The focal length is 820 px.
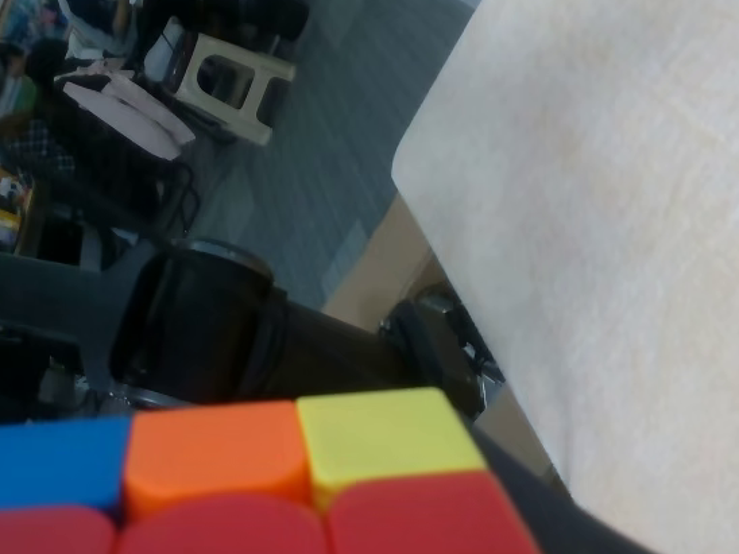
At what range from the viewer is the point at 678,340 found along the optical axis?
35.3 cm

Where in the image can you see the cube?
(223, 504)

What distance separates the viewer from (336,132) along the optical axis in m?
2.447

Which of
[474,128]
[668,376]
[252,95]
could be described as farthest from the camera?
[252,95]

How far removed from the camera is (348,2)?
8.814 ft

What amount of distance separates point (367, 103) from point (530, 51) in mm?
1838

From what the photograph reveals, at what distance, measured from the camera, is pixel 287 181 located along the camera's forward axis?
271.8 cm

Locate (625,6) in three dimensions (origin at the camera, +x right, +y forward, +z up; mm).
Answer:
(135, 441, 143)

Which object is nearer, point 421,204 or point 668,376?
point 668,376

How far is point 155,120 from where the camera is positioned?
3.138 metres

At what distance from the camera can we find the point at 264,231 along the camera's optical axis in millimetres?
2752

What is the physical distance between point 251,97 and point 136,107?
17.74 inches

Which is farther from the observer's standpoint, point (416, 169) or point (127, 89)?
point (127, 89)

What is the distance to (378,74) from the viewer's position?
7.524 ft

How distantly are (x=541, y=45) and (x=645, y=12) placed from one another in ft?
0.255

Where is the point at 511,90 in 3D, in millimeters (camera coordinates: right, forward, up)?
(87, 507, 113)

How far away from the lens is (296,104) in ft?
9.419

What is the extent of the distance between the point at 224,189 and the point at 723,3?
121.69 inches
